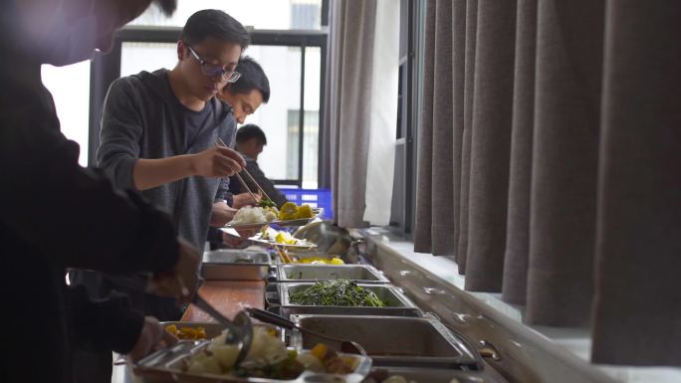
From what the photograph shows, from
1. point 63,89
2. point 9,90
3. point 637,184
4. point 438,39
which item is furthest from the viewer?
point 63,89

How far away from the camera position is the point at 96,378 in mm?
1967

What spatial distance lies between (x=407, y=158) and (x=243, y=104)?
2.84 ft

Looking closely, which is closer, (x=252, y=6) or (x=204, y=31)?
(x=204, y=31)

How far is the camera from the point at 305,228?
319 cm

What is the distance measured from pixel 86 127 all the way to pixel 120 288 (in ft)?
13.9

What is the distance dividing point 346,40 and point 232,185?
1.25 metres

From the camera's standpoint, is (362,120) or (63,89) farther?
(63,89)

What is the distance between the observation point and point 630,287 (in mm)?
684

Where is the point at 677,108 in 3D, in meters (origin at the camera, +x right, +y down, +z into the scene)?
(0.37, -0.09, 0.68)

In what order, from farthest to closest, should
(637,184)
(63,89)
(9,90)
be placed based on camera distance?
1. (63,89)
2. (9,90)
3. (637,184)

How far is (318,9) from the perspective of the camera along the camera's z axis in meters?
6.02

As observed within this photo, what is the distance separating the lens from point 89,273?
201cm

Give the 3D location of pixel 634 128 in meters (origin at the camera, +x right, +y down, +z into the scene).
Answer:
(0.32, -0.07, 0.68)

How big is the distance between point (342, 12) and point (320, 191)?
1.53 metres

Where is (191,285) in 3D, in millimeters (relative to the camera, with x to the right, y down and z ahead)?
(-228, 143, 953)

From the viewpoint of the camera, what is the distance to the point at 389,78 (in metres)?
2.88

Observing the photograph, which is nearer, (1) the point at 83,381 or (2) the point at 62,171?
(2) the point at 62,171

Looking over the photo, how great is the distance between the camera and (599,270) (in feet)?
2.29

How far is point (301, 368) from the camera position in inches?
39.6

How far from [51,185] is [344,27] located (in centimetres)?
239

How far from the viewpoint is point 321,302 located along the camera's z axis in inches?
77.2

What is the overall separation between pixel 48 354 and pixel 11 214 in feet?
0.86
